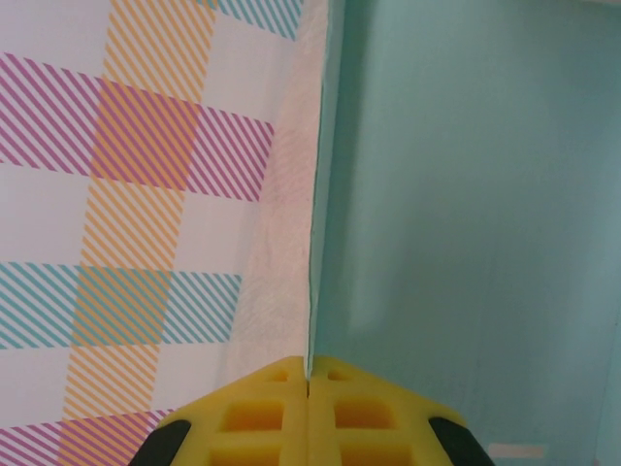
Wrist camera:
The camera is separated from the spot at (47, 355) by 374 millimeters.
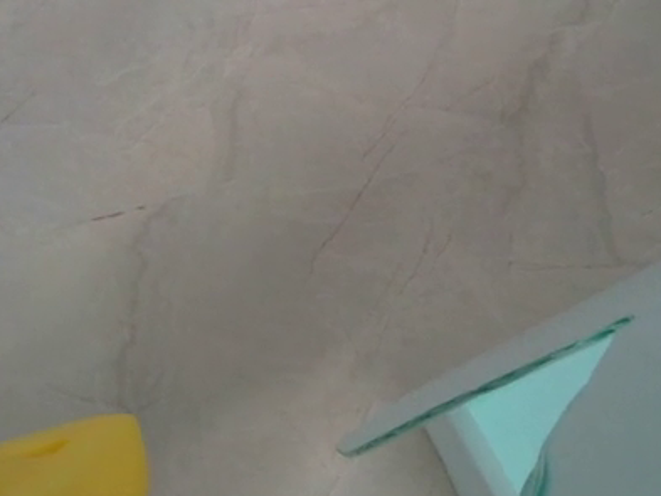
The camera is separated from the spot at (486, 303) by 229 millimeters.
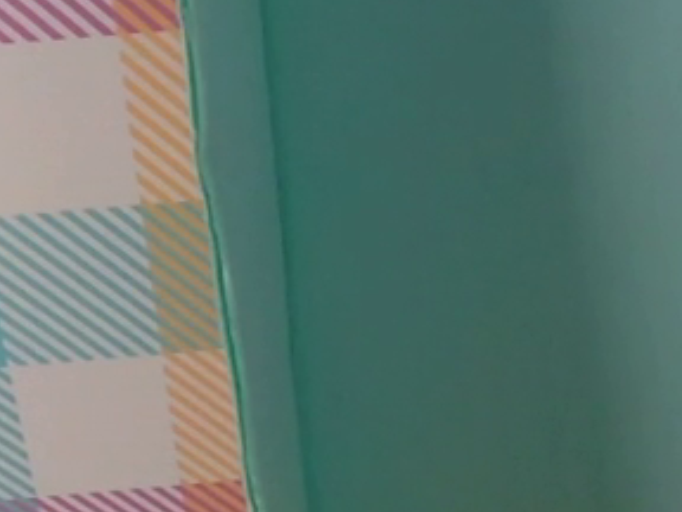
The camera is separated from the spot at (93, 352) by 520 millimeters.
